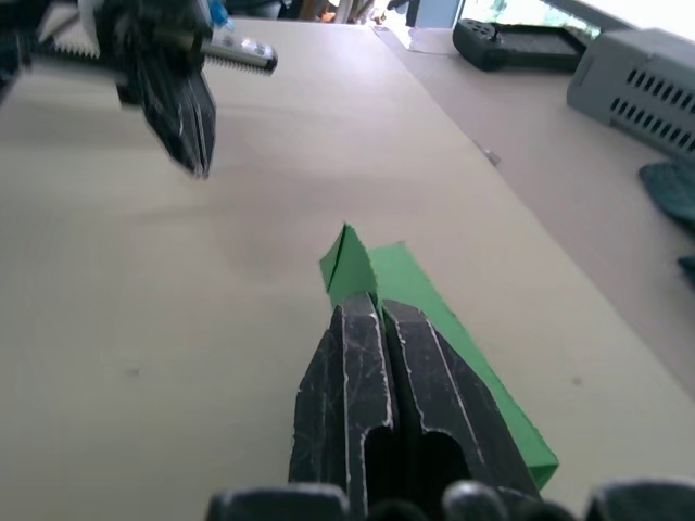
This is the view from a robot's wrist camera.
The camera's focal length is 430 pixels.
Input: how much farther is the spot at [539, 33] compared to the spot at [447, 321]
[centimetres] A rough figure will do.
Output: about 44 cm
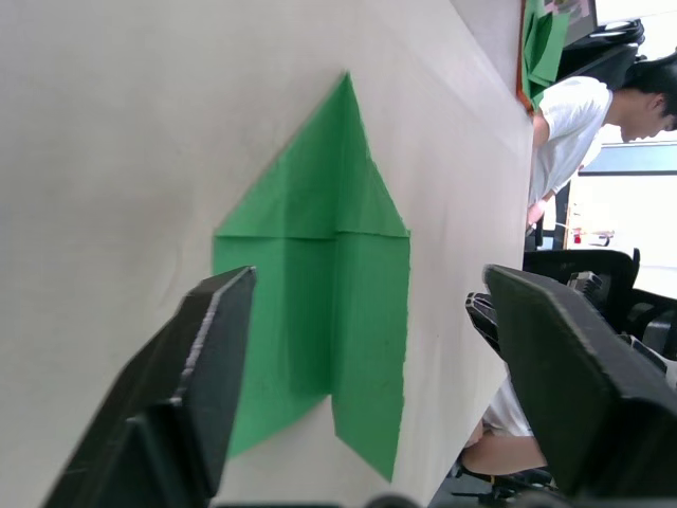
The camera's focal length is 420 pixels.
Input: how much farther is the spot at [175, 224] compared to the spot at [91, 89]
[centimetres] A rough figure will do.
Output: about 2 cm
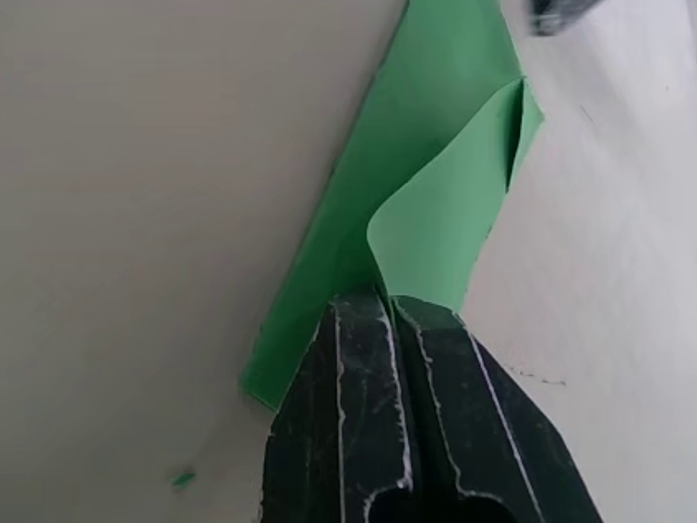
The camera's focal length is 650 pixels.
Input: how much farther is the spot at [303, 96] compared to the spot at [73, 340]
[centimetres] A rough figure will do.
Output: about 3 cm
